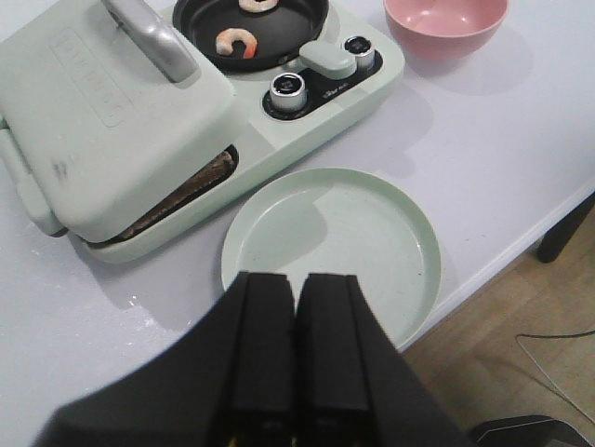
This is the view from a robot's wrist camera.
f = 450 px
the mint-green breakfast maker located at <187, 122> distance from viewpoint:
33.5cm
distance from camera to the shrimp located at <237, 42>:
48.8cm
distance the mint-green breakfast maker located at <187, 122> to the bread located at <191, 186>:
5.9cm
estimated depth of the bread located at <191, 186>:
37.1cm
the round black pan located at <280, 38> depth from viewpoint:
48.4cm
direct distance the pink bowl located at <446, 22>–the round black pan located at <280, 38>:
19.9cm
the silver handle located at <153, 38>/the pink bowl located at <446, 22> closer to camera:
the silver handle
